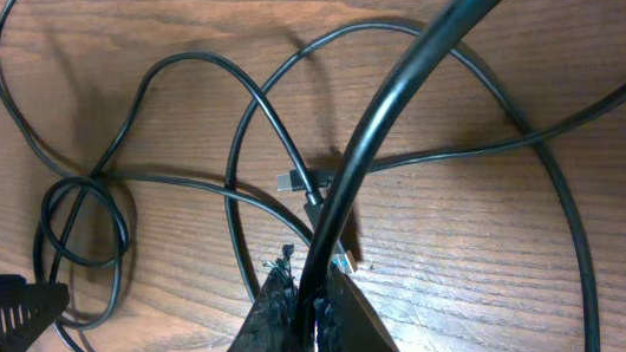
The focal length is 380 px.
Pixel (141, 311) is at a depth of 24.3cm.
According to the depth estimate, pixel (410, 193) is 18.9cm from the camera.
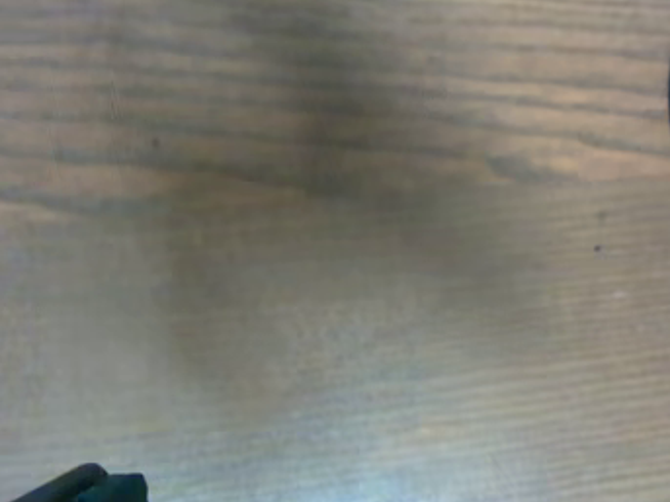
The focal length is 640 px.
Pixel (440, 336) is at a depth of 25.0cm.
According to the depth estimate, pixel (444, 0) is 28.3cm from the camera.
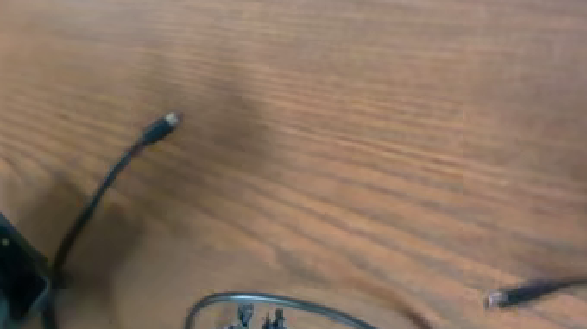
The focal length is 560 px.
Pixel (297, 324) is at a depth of 31.0cm.
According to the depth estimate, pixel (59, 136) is 45.4cm from the camera.
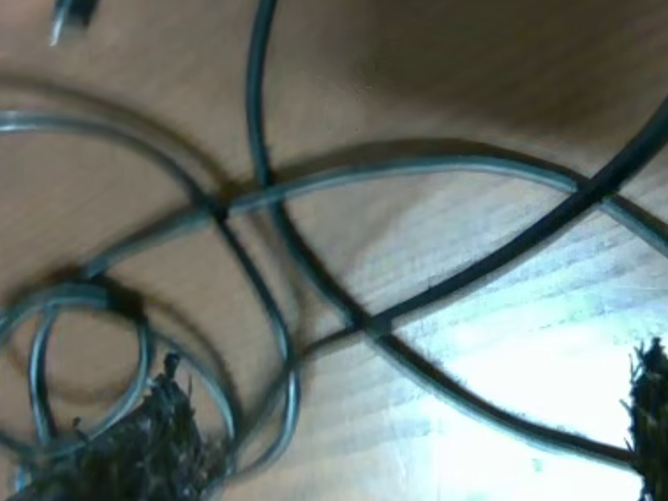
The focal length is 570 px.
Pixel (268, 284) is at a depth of 18.8cm.
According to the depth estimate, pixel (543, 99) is 14.6cm from the camera.
